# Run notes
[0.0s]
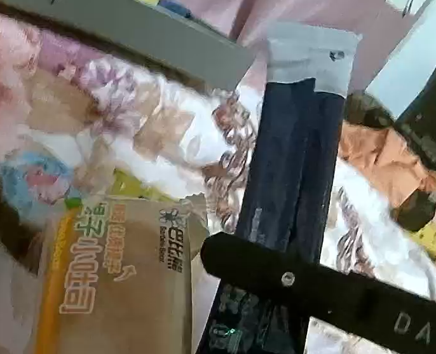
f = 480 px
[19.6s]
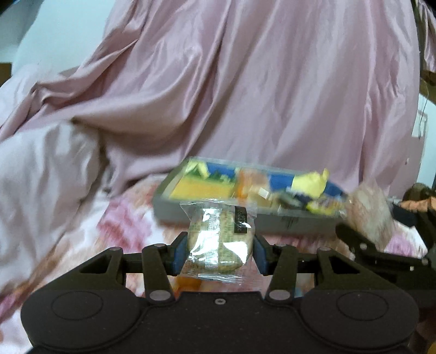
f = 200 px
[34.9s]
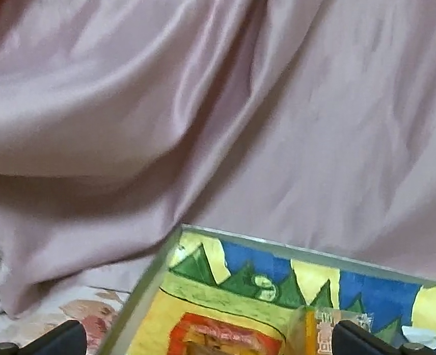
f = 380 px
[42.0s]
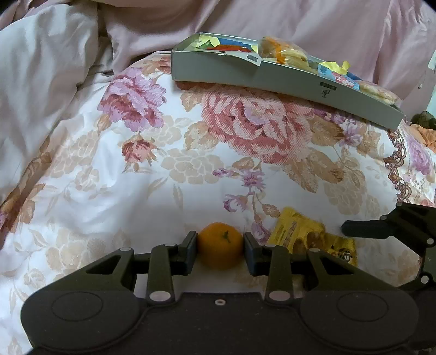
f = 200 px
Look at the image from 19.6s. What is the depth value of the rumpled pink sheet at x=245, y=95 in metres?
The depth is 0.538 m.
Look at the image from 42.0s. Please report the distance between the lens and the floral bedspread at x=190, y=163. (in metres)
I'd say 0.218 m.
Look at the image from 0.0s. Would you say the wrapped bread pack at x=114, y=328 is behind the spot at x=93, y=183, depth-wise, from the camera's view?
no
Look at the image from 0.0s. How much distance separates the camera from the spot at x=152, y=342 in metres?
Somewhere near 0.118 m.
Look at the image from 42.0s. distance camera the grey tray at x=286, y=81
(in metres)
Approximately 0.198 m.
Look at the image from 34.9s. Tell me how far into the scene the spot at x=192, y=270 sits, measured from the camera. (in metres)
About 0.353 m.
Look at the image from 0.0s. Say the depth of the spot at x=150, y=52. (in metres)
About 0.334 m from the camera.
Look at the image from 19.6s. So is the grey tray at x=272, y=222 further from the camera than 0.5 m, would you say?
no
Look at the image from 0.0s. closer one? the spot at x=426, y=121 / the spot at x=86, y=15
I'd say the spot at x=86, y=15.
